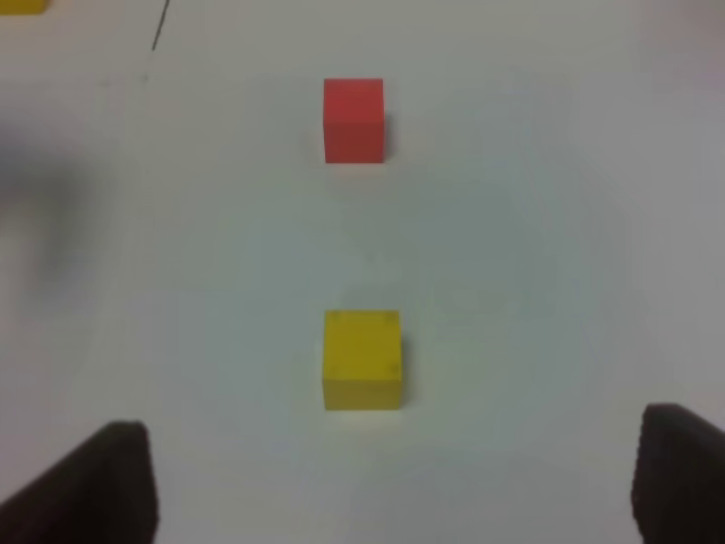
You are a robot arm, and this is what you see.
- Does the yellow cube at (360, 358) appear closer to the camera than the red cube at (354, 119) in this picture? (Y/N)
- Y.
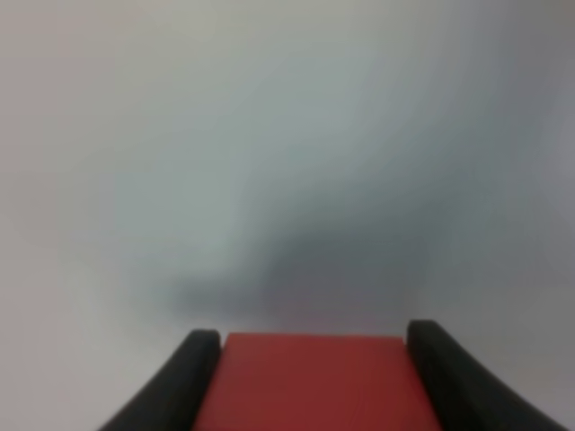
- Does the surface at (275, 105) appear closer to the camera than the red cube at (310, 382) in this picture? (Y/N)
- N.
